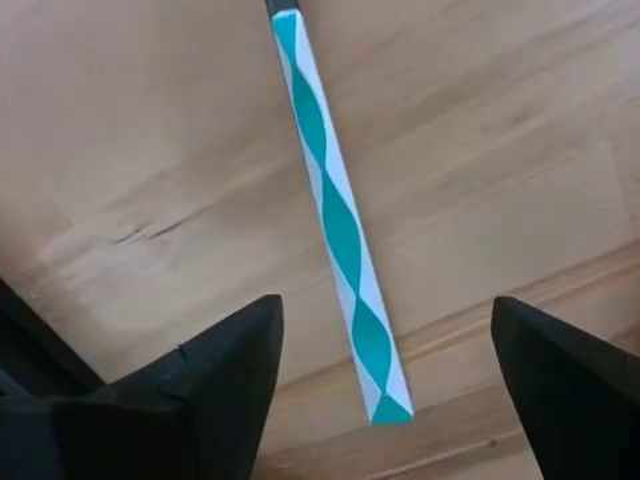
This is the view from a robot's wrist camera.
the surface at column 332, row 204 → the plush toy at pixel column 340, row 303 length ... Not visible.
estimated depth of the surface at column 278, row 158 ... 10.4 cm.
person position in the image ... Person not visible.
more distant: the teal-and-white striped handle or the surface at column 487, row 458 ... The surface at column 487, row 458.
